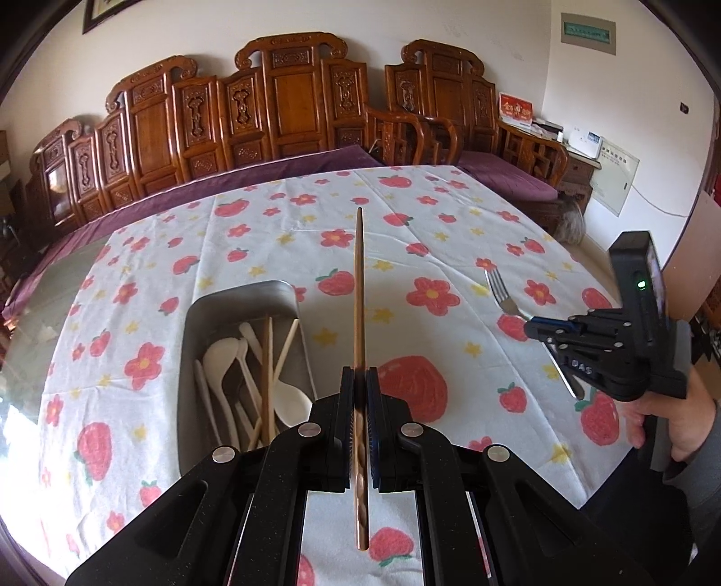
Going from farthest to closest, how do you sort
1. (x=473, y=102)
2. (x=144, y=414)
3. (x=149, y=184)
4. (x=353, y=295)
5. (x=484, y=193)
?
1. (x=473, y=102)
2. (x=149, y=184)
3. (x=484, y=193)
4. (x=353, y=295)
5. (x=144, y=414)

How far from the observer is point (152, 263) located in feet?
1.331

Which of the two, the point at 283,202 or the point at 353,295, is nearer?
the point at 353,295

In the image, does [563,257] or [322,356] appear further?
[563,257]

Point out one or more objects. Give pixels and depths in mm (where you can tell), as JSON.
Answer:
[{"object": "white cloth", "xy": [428, 235], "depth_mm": 451}, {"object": "fork", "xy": [498, 288], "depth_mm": 360}, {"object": "brown wooden chopstick", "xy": [359, 288]}, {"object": "grey metal tray", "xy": [194, 315], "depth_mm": 261}]

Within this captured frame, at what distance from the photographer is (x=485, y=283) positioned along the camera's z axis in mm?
371

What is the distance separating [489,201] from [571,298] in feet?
1.060

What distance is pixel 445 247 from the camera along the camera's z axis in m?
0.429

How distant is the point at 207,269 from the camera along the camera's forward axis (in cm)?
38.6

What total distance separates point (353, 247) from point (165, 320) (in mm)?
300

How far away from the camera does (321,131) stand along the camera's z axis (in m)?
1.098

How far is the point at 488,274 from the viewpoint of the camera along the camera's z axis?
1.260ft

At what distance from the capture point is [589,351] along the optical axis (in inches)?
6.18

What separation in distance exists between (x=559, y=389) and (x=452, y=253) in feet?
0.852

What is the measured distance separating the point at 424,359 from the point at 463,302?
106 millimetres

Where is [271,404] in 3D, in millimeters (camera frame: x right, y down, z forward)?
(-79, 88, 230)

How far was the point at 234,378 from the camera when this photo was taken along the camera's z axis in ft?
0.804

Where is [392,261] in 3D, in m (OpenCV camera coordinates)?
(0.047, -0.066, 0.397)
